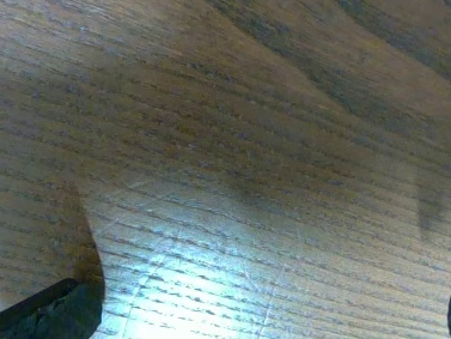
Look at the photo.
Would you need to slide right to line up with the wood grain at (342, 128)? Answer yes or no.
Yes.
Robot self-check: advance 1 centimetre in gripper direction; still short of the wood grain at (342, 128)? Answer yes or no.
Yes.
up or down in the picture so the gripper points at the wood grain at (342, 128)
Up.
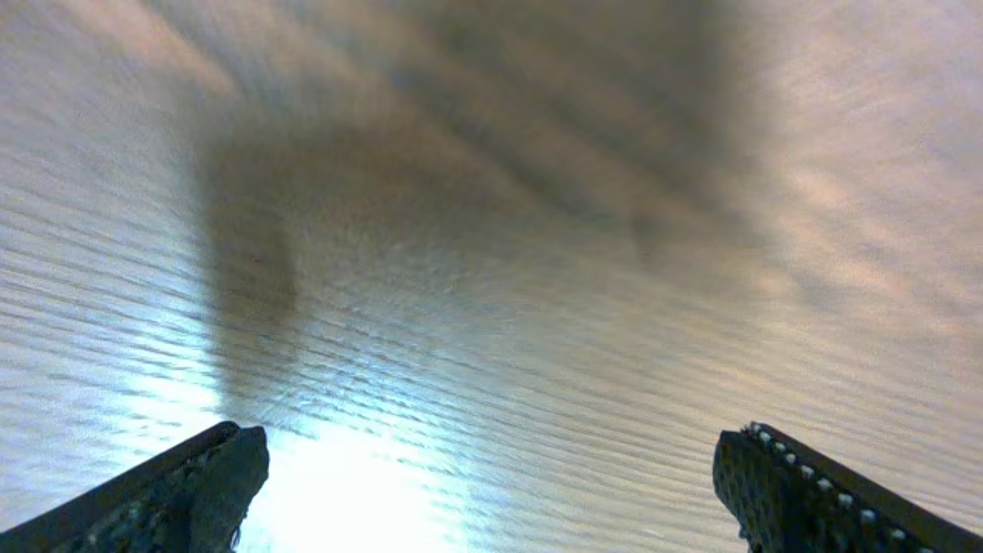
Robot self-check: advance 10 centimetres in gripper direction; still short of the wood grain at (499, 240)? Answer yes or no.
No.
up or down in the picture so the gripper points at the wood grain at (499, 240)
Up.
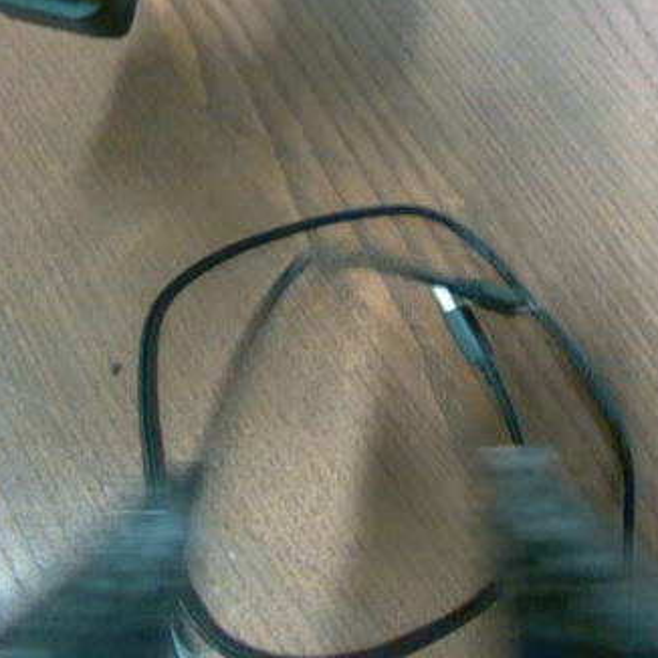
Robot self-check: advance 50 centimetres in gripper direction; still short of the wood grain at (606, 89)? Answer yes or no.
No.
up or down in the picture so the gripper points at the wood grain at (606, 89)
Up.
